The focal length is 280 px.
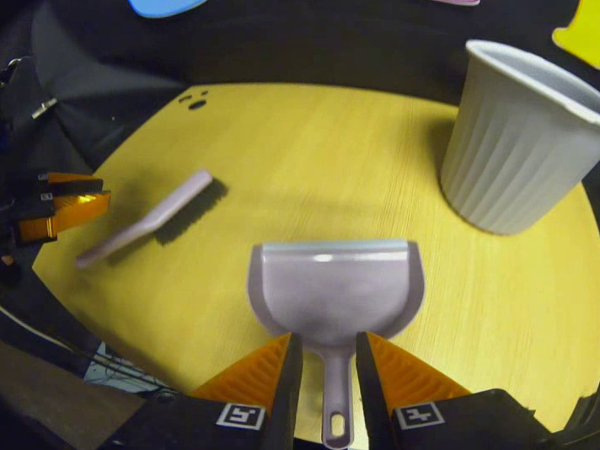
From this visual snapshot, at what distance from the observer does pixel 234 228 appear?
0.923ft

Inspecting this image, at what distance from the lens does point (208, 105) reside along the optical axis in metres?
0.468

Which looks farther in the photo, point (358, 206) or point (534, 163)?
point (358, 206)

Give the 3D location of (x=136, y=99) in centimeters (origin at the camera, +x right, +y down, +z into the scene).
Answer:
(-46.2, -38.5, 56.5)

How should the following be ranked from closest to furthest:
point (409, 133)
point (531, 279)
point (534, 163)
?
point (534, 163) < point (531, 279) < point (409, 133)

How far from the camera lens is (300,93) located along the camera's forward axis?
0.443 m

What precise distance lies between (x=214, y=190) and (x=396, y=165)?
0.740ft

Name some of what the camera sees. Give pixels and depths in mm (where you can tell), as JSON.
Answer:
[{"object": "lilac plastic dustpan", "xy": [334, 292]}, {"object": "ribbed white garbage bin", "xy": [521, 141], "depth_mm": 136}]

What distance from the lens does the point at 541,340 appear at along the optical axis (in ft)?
0.515

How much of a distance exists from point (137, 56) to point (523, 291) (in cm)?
87.8

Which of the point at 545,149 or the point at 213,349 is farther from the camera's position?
the point at 213,349

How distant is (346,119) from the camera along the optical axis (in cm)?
37.1

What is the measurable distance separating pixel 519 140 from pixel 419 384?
0.189 m

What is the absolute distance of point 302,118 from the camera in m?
0.384

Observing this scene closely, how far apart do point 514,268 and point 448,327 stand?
0.343 ft

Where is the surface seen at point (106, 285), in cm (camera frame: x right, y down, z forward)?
(-23.8, 8.2, 25.8)

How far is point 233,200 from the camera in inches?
11.98

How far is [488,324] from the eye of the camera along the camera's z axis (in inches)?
7.23
